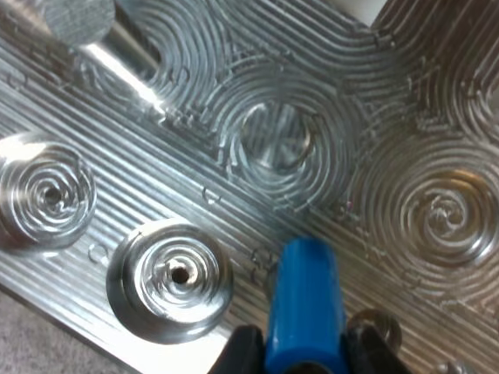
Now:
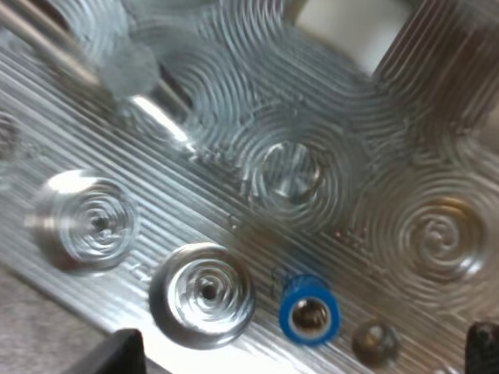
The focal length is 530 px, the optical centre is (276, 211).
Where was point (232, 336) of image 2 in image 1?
[207, 325]
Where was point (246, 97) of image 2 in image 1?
[223, 50]
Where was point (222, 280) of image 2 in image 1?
[196, 262]
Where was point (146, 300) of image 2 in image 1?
[103, 286]
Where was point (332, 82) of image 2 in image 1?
[325, 33]
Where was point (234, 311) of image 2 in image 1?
[209, 297]
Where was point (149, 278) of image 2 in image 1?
[107, 260]
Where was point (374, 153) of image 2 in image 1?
[372, 118]
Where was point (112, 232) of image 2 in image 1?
[67, 205]
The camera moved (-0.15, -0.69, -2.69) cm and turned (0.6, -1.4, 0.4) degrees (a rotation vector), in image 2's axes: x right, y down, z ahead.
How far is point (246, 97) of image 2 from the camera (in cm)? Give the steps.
In image 1: (223, 50)
Lens distortion: small
With the camera's turn undone = (223, 50) rotated by (-0.6, 1.4, -0.4) degrees = (235, 57)
Shift in y = 57 − 97 = -40 px
Pixels from centre = 57 − 211 = -154 px
Depth = (focal length × move down − pixels from centre × move ahead) / shift = (530 × (-0.69) − (-154) × (-2.69)) / (-40) = (-365.7 − 414.26) / (-40) = -779.96 / (-40) = 19.5 cm
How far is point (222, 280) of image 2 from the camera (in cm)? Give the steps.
In image 1: (196, 262)
Lens distortion: small
With the camera's turn undone = (196, 262) rotated by (-0.6, 1.4, -0.4) degrees = (209, 268)
Shift in x = 209 − 222 = -13 px
Pixels from centre = 209 − 276 = -67 px
Depth = (focal length × move right − pixels from centre × move ahead) / shift = (530 × (-0.15) − (-67) × (-2.69)) / (-13) = (-79.5 − 180.23) / (-13) = -259.73 / (-13) = 20.0 cm
